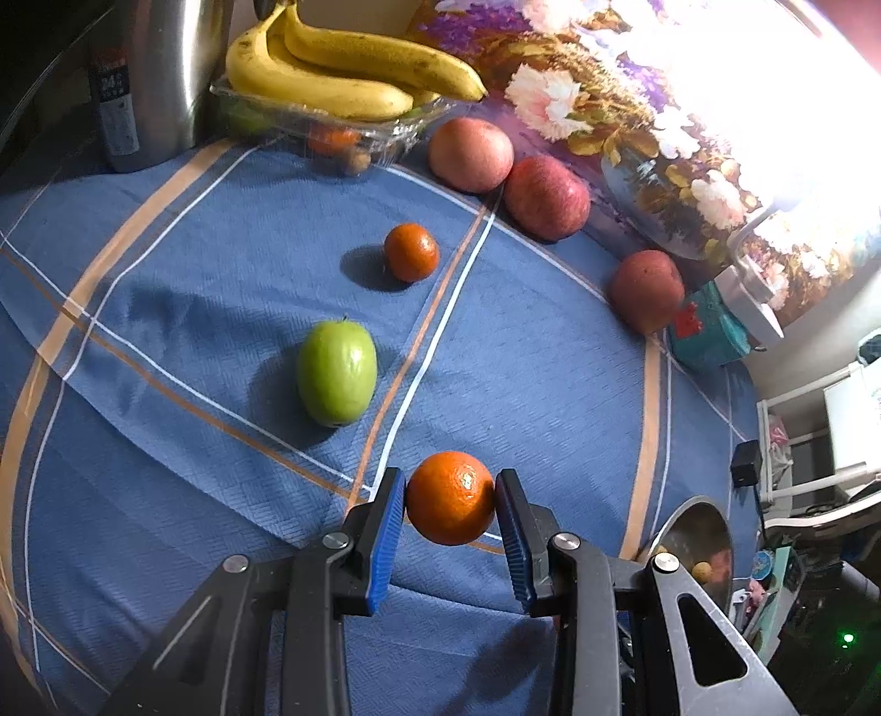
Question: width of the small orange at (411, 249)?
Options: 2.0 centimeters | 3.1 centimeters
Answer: 3.1 centimeters

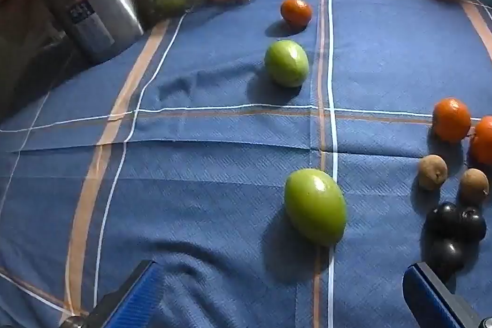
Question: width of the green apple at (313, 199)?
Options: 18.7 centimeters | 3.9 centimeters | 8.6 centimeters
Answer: 3.9 centimeters

